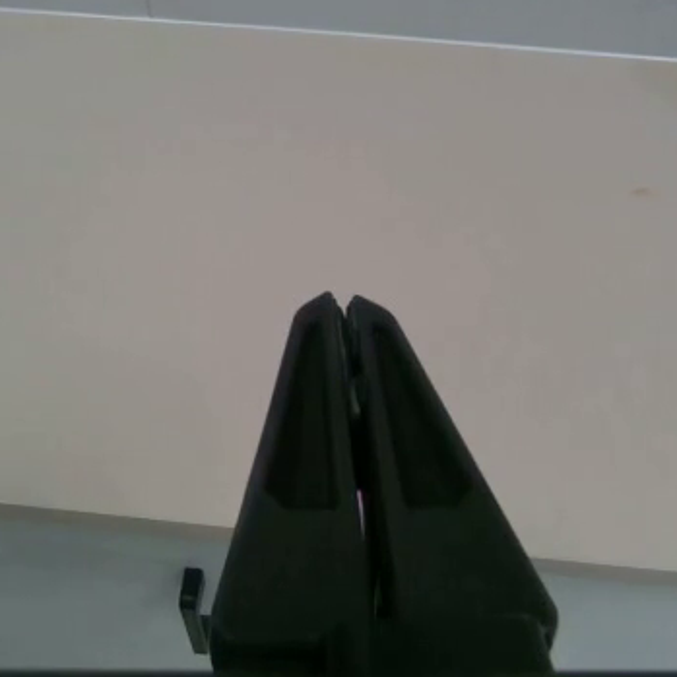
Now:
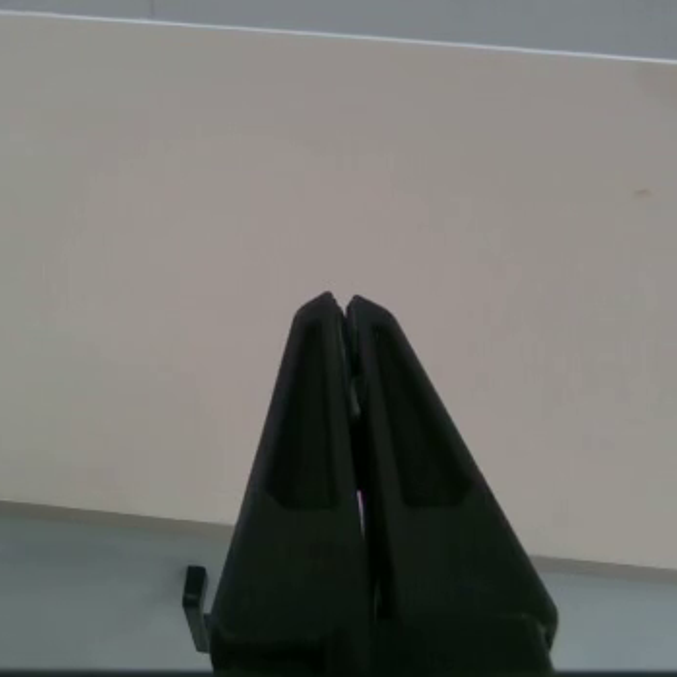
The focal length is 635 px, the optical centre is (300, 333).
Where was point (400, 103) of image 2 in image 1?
[398, 102]
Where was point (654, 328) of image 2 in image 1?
[653, 328]
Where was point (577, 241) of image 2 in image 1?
[575, 241]
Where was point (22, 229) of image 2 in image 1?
[17, 230]
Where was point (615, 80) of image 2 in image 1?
[613, 78]
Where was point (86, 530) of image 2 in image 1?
[82, 534]
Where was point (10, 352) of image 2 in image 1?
[5, 354]
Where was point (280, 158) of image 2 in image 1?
[277, 157]
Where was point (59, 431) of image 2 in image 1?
[54, 434]
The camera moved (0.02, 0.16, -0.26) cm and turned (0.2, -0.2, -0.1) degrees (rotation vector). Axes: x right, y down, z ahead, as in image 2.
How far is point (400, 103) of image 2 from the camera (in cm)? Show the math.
In image 1: (398, 102)
Lens distortion: small
Corrected for the turn = (398, 102) rotated by (-0.2, 0.2, 0.1) degrees = (401, 105)
Disparity in y = 105 - 103 = 2 px, too small to triangulate
Depth ≈ 55.1 cm
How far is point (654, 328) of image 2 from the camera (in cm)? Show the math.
In image 1: (653, 328)
Lens distortion: small
Corrected for the turn = (653, 328) rotated by (-0.2, 0.2, 0.1) degrees = (656, 331)
Disparity in y = 331 - 328 = 3 px, too small to triangulate
Depth ≈ 39.6 cm
